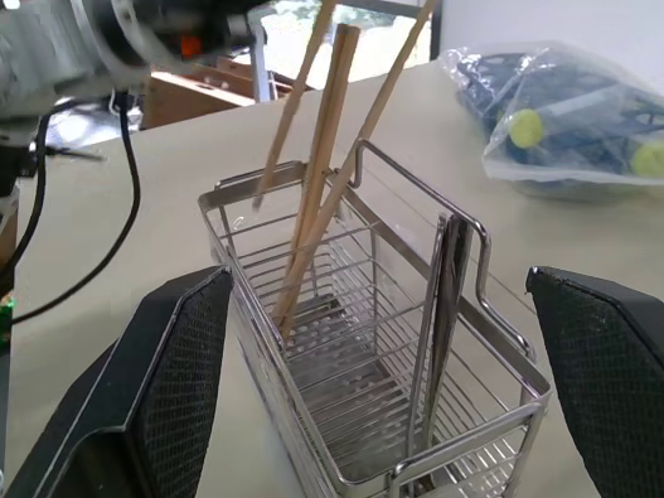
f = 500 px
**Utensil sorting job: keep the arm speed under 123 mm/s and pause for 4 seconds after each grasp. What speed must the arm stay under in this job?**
123 mm/s

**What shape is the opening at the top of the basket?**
Rectangular with rounded corners

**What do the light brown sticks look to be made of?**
Wood or bamboo

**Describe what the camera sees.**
A wire basket with handles stands on a pale table, holding some long thin sticks and darker, shiny utensils. Two black gripper fingers reach in from the sides, and part of another machine with a black cable is at the upper left. A clear plastic bag with dark and yellow-green items lies behind the basket.

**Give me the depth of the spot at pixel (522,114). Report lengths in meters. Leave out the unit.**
0.491

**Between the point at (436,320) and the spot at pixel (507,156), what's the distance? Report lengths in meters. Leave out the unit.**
0.322

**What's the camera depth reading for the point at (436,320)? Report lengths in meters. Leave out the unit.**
0.205

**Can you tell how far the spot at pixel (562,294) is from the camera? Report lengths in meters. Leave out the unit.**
0.090

